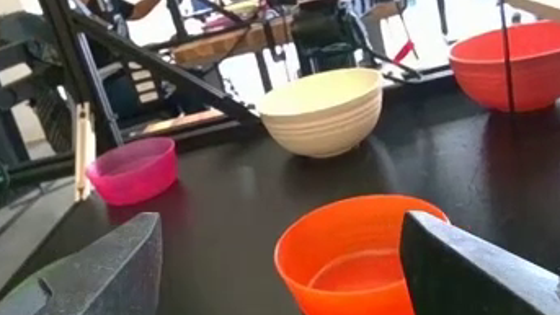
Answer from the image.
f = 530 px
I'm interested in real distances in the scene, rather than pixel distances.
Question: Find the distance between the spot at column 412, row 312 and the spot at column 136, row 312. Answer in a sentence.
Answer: My estimate is 11.1 inches.

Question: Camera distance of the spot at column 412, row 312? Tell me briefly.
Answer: 13.3 inches.

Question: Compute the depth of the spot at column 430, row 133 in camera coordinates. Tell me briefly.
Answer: Depth: 25.3 inches.

